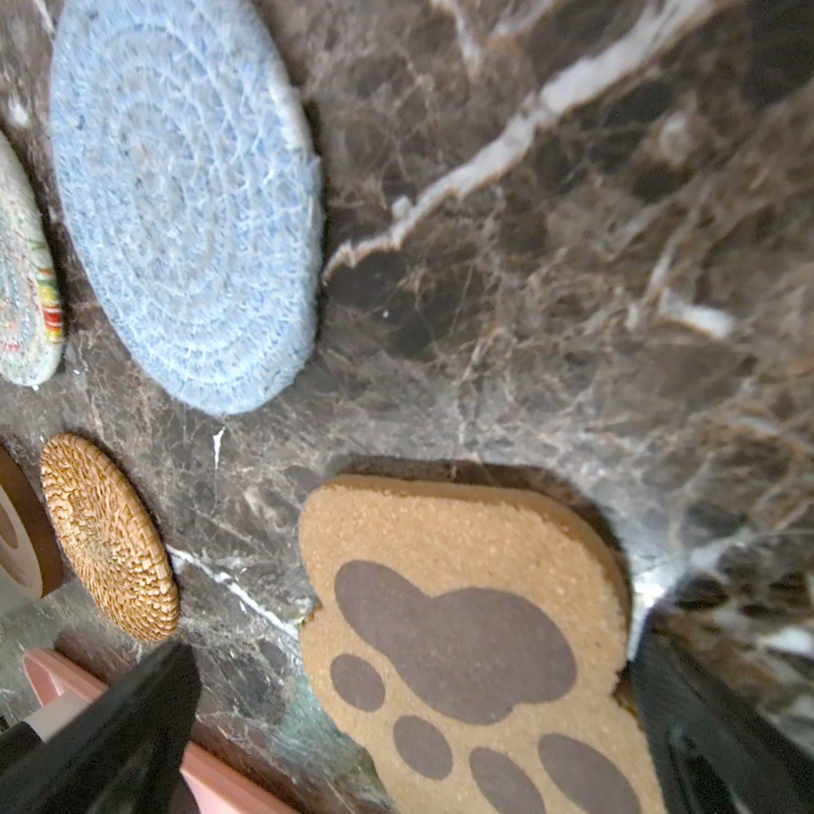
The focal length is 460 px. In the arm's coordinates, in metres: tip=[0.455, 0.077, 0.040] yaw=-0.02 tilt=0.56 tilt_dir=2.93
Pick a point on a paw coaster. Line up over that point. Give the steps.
Paw coaster: at (470, 619)
Spot straight below the gripper: (455, 601)
Error right in the picture ≈ 0.004 m
Error up in the picture ≈ -0.003 m
Picture right, in the arm's axes = (cos(yaw), sin(yaw)) = (cos(-0.02), sin(-0.02)) = (1.000, -0.020)
Picture up, in the arm's axes = (-sin(yaw), cos(yaw)) = (0.020, 1.000)
Move = error right · picture right + error up · picture up = 0.004 · (1.000, -0.020) + (-0.003) · (0.020, 1.000) = (0.004, -0.003) m
Goal = tip + move = (0.455, 0.077) + (0.004, -0.003) = (0.459, 0.074) m
Distance to move = √(0.004² + (-0.003)²) = 0.005 m
Lined up to begin with (within 0.02 m)? 0.005 < 0.02, so yes
